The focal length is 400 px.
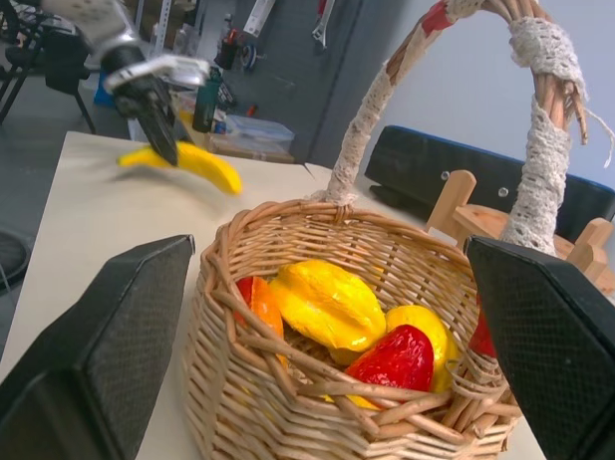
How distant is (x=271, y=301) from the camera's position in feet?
0.839

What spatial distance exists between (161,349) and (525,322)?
0.071 metres

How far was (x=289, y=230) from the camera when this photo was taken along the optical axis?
0.301 m

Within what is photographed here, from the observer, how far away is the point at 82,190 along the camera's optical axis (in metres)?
0.429

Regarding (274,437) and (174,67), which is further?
(174,67)

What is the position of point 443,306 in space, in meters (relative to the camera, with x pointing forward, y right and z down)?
(0.311, 0.107, 0.060)

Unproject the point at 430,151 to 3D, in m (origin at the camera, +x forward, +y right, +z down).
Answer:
(0.649, 0.202, -0.129)

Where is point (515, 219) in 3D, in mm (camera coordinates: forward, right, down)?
(142, 75, -4)

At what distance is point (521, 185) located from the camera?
5.61 inches

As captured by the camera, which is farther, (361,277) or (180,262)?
(361,277)

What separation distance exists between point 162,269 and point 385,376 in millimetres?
186

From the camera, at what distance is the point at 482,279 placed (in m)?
0.095

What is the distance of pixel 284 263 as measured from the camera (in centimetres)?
30.9

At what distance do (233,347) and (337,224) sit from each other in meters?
0.176

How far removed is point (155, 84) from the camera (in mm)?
417

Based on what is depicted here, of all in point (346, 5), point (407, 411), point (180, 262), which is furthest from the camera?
point (346, 5)

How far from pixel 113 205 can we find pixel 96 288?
1.303 ft

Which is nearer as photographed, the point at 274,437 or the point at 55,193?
the point at 274,437

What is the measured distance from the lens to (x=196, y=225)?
0.435 meters

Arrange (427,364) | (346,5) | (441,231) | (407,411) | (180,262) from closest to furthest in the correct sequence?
1. (180,262)
2. (407,411)
3. (427,364)
4. (441,231)
5. (346,5)

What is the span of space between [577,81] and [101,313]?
0.167 meters

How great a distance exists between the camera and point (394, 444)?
14.7cm

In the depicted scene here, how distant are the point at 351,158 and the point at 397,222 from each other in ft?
0.212
